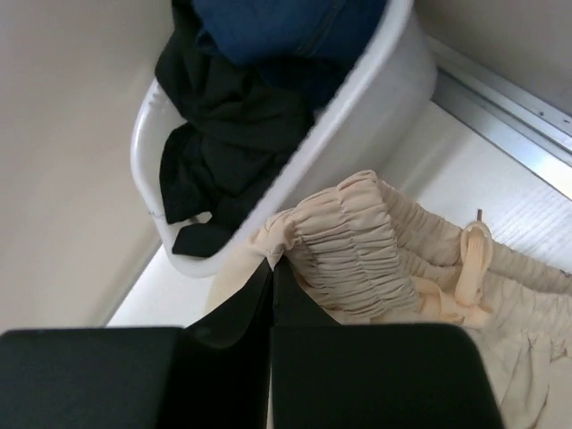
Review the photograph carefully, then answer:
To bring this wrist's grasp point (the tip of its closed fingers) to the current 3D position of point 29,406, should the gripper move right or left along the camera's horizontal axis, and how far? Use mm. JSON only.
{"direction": "left", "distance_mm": 17}

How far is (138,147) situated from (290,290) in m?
0.418

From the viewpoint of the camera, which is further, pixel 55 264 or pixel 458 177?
pixel 55 264

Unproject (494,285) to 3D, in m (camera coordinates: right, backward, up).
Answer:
(0.130, -0.219, -0.043)

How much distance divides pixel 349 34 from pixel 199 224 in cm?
21.9

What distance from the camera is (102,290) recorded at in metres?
0.715

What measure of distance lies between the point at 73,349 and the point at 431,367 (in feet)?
0.108

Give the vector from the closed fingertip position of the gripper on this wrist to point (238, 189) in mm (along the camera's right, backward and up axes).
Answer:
(-48, -221, 48)

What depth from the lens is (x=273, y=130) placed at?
13.29 inches

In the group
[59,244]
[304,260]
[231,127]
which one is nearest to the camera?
[304,260]

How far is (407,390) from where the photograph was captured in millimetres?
30

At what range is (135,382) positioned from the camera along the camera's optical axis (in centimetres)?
3.1

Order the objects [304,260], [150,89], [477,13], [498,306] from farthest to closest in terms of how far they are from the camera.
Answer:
[150,89] → [477,13] → [498,306] → [304,260]

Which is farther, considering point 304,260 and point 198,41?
point 198,41

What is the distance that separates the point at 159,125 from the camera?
461mm

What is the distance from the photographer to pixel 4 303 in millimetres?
606

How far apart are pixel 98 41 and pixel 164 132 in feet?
0.405

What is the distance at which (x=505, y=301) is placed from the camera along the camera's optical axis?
0.721 feet

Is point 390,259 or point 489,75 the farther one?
point 489,75

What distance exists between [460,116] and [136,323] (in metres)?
0.631

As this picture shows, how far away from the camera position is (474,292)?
0.637ft

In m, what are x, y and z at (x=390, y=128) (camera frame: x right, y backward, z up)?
(0.098, -0.337, 0.085)

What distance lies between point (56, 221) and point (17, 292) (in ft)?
0.592

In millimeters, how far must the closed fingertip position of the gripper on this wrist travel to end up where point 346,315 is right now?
46

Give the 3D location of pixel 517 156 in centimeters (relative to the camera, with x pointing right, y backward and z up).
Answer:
(20.5, -31.1, 5.4)

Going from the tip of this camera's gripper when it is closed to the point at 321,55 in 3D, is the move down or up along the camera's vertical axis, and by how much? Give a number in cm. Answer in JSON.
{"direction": "up", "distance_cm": 14.4}

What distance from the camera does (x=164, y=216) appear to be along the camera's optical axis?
0.398m
